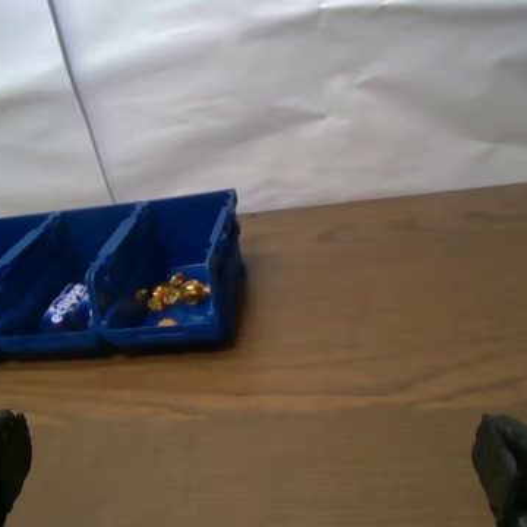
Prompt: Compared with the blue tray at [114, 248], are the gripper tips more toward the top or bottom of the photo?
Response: bottom

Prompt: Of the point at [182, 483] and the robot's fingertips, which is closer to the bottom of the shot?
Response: the point at [182, 483]

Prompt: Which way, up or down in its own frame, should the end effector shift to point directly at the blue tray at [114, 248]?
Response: down

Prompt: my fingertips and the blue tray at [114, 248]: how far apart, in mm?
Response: about 335 mm

